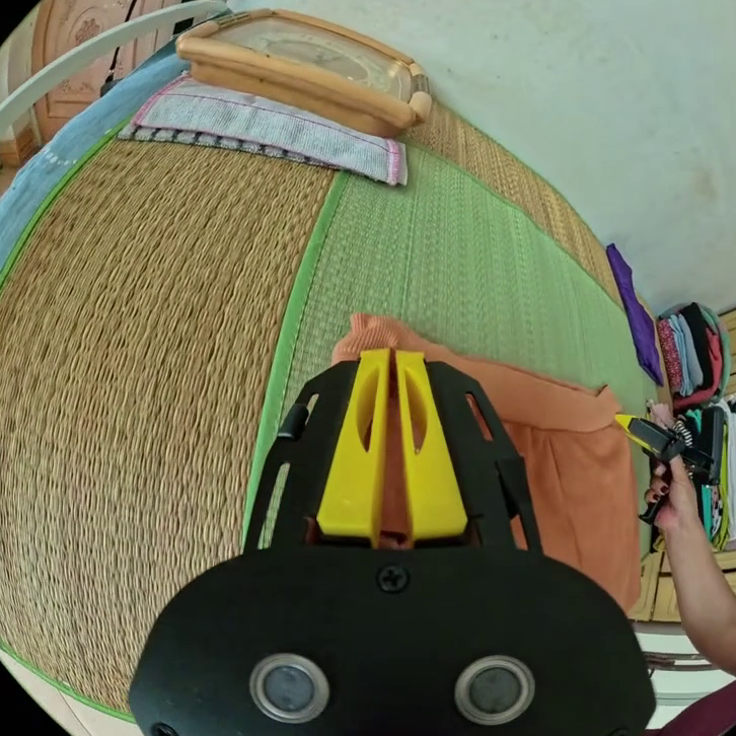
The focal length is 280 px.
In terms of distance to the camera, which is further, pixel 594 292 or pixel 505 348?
pixel 594 292

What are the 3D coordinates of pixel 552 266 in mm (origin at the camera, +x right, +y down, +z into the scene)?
(522, -294, 675)

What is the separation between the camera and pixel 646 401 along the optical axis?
0.861 metres

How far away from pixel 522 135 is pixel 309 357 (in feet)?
3.764

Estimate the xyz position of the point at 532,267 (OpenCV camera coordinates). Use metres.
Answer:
(0.413, -0.256, 0.615)

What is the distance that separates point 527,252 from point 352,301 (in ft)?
1.788

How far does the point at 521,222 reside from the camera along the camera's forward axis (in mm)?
662

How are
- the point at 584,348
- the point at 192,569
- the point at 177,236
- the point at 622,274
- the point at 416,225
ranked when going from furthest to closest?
the point at 622,274 > the point at 584,348 > the point at 416,225 > the point at 177,236 > the point at 192,569

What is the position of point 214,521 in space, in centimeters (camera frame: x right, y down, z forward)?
(-14.8, 14.4, 22.6)

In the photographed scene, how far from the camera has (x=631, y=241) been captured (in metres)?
1.037

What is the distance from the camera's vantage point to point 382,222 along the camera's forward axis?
0.424 metres

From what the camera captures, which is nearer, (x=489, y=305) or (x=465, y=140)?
(x=489, y=305)

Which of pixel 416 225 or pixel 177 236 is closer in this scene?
pixel 177 236

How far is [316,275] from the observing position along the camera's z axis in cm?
34.3

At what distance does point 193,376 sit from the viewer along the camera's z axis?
25.7 cm

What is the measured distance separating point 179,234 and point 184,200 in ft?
0.197

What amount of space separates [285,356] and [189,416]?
0.387 feet

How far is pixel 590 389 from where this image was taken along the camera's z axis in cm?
60.6

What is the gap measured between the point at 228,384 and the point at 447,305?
1.106 feet

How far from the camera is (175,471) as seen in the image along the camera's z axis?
22.5 centimetres

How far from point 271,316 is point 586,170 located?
135.3 cm

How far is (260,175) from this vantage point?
0.349 m

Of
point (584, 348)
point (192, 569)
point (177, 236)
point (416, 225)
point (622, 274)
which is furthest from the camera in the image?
point (622, 274)
